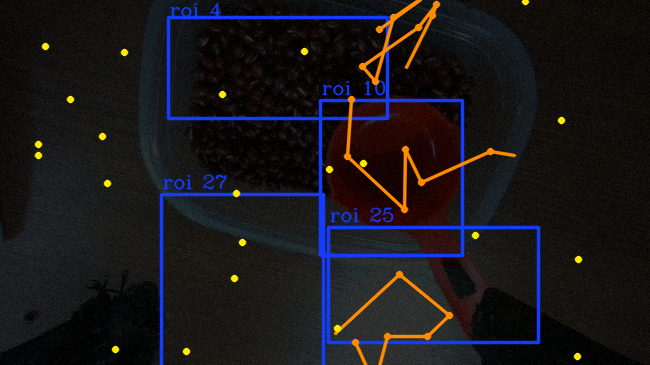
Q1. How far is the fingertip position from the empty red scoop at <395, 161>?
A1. Approximately 8.4 cm.

